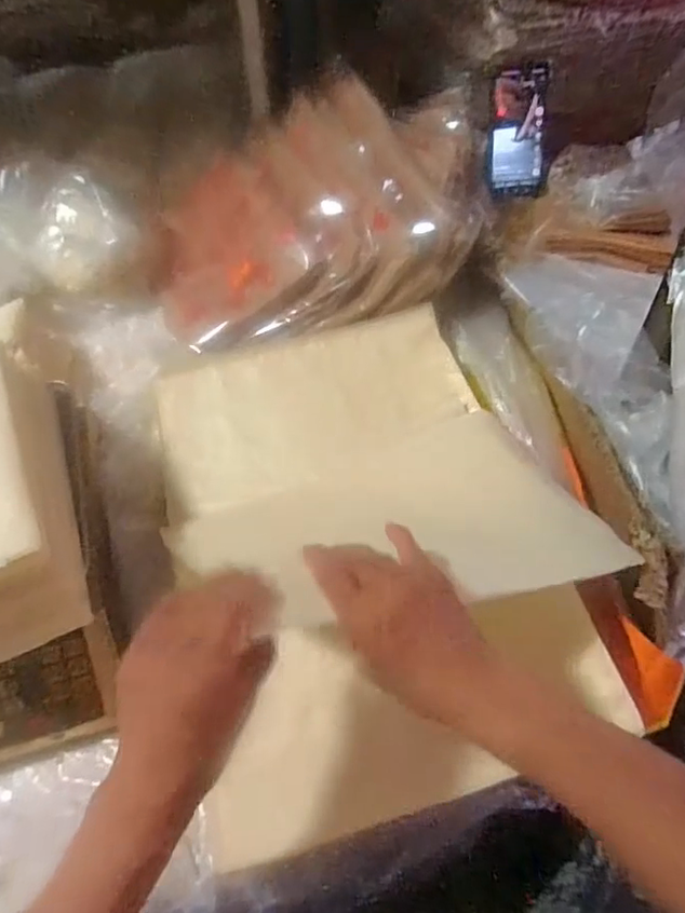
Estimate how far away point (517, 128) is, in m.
0.796
